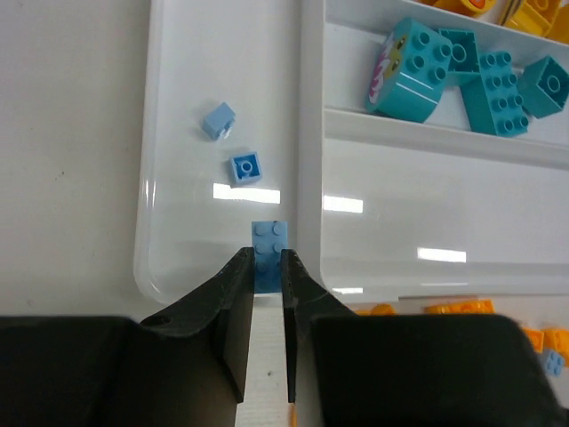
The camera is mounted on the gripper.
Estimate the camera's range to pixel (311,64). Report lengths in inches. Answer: 8
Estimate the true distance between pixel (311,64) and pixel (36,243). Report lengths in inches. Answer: 7
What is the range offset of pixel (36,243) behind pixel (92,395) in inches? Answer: 6
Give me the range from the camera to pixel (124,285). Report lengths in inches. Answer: 7
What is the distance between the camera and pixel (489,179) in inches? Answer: 10
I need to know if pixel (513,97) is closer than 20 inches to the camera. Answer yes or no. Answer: Yes.
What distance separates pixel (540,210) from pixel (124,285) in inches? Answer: 12
